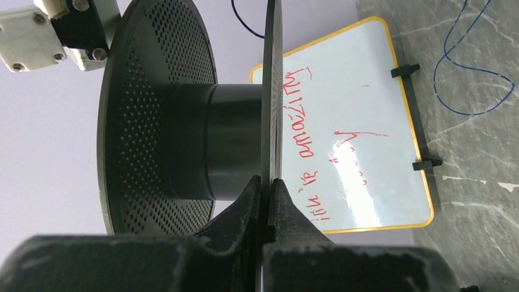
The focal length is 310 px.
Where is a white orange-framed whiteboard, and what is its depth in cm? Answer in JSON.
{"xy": [358, 190], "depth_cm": 54.0}
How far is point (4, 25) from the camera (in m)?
0.106
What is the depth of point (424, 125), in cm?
48.7
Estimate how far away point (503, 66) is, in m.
0.315
